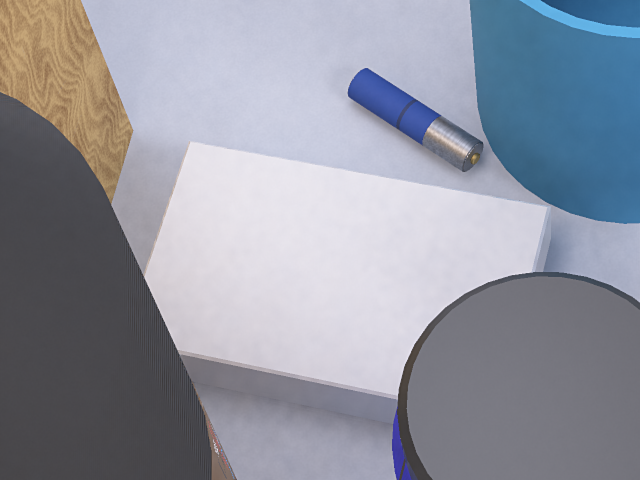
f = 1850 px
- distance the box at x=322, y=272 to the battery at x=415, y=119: 61 mm
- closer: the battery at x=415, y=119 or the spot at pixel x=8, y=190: the spot at pixel x=8, y=190
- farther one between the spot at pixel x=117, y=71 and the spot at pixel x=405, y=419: the spot at pixel x=117, y=71
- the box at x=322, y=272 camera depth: 513 mm
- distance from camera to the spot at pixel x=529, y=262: 507 mm
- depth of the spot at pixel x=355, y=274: 511 mm
